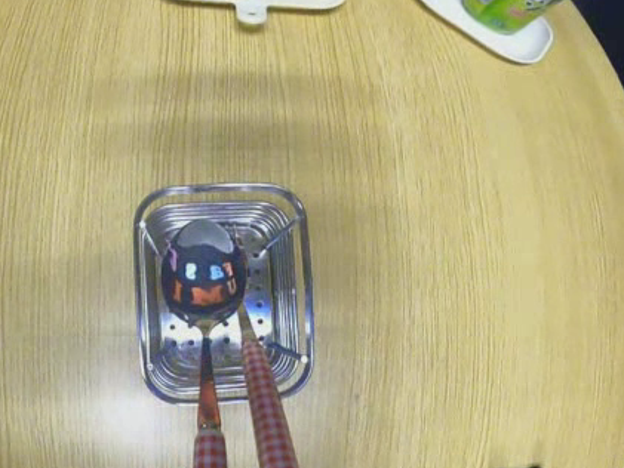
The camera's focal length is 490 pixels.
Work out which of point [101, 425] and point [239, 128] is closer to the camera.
point [101, 425]
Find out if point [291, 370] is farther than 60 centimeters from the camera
no
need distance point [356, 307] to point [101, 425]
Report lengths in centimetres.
19 centimeters
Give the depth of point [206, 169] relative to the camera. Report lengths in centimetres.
31 centimeters
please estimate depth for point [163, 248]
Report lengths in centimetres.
29 centimeters
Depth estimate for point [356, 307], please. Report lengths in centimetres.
31 centimeters
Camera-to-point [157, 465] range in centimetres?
26 centimeters
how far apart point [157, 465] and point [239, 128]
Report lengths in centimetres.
26 centimeters
